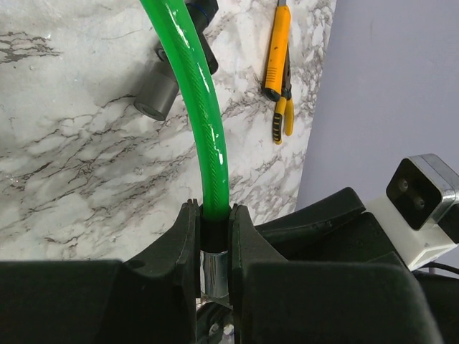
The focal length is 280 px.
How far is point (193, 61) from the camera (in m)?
0.10
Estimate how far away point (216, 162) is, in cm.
11.8
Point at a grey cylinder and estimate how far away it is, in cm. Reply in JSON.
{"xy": [156, 96], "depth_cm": 21.9}
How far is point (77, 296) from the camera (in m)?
0.03
